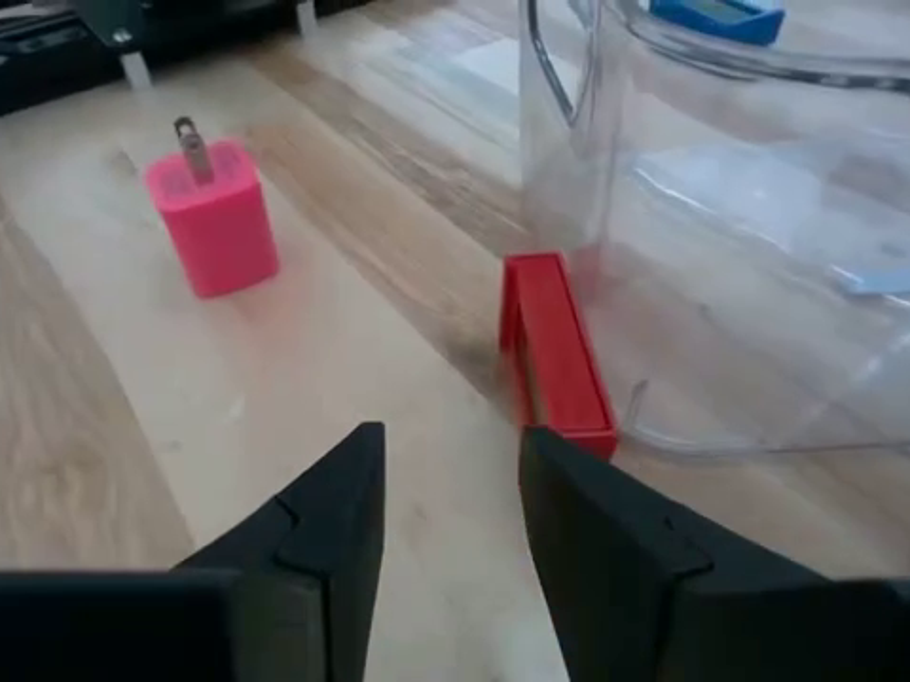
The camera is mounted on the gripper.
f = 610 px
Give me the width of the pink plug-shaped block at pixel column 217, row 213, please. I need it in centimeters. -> That'd be about 3.4 centimeters.
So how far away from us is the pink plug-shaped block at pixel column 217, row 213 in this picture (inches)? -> The camera is 7.8 inches from the pink plug-shaped block at pixel column 217, row 213.
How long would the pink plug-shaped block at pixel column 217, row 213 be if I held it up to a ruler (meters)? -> I'd say 0.057 meters.
